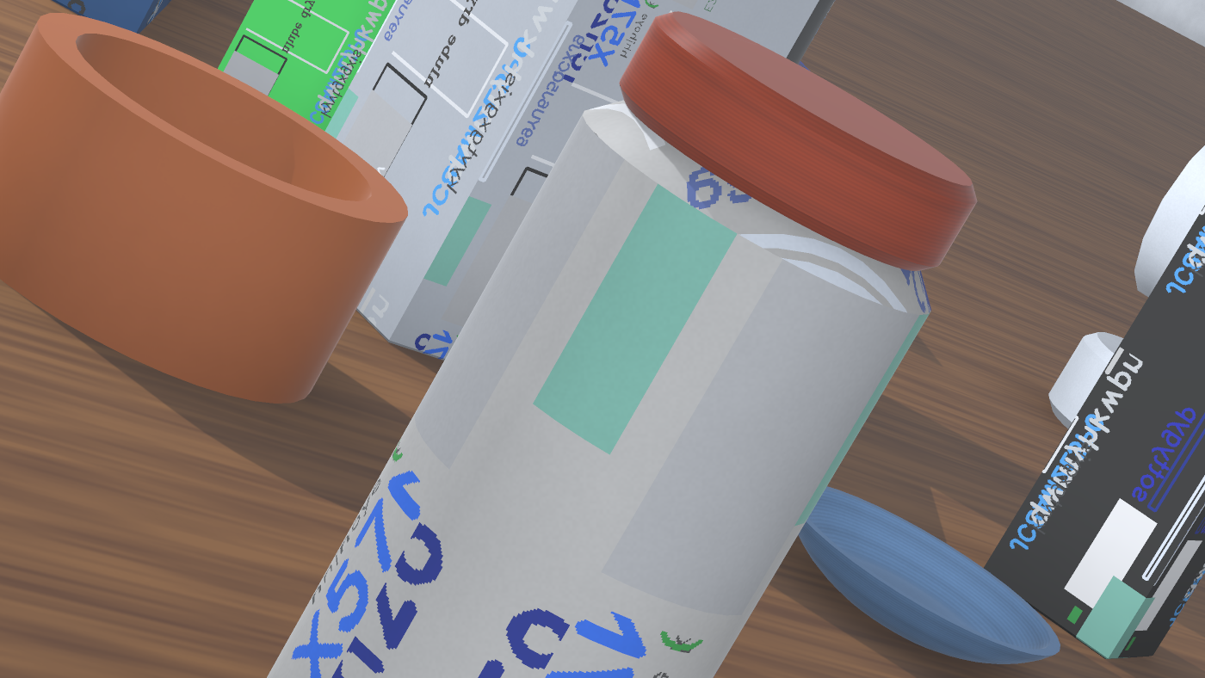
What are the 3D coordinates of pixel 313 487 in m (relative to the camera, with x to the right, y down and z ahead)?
(-0.062, 0.032, 0.680)

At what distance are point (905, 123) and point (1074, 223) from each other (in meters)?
0.122

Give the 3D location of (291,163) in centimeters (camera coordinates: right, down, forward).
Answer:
(-7.5, -4.2, 76.8)

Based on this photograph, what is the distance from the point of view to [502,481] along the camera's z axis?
0.473 metres

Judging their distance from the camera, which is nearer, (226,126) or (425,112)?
(226,126)

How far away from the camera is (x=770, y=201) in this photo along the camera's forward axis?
1.515 ft

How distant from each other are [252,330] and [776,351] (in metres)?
0.261

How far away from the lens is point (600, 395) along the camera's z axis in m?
0.467

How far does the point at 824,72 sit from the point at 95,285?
1.354 metres

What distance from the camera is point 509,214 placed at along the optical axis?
2.709ft

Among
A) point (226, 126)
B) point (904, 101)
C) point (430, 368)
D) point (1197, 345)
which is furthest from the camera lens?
point (904, 101)

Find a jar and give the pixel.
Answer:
[646,381]

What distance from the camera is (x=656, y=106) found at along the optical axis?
0.470 m

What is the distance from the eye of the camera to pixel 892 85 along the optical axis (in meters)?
2.173

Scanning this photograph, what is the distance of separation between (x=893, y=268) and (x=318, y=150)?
1.026 ft

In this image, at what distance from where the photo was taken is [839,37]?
2.295 metres

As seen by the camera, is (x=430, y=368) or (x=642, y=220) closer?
(x=642, y=220)

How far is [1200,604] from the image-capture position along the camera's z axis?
1071mm
